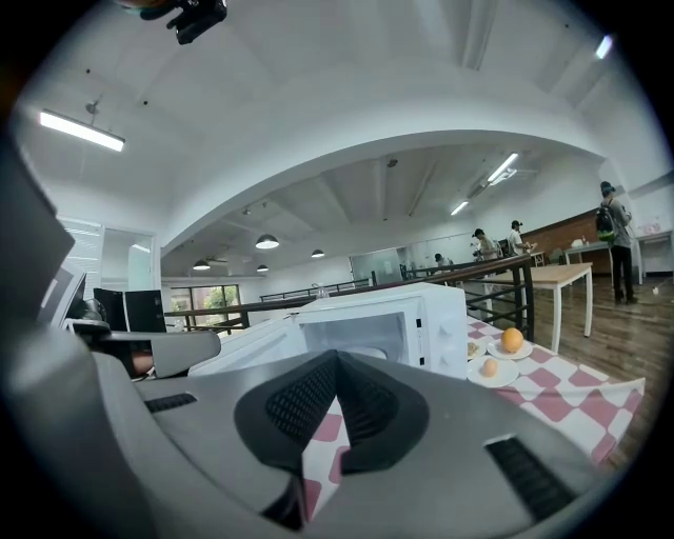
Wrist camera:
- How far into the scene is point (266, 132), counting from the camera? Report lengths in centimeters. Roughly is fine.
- 137 cm
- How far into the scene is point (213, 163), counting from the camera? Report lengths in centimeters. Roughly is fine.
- 159 cm
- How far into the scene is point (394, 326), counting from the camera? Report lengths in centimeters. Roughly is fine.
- 58 cm
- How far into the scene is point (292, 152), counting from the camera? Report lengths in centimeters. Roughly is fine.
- 128 cm
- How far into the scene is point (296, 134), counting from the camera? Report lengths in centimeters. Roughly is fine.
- 128 cm
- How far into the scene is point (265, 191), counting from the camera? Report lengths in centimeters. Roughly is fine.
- 151 cm
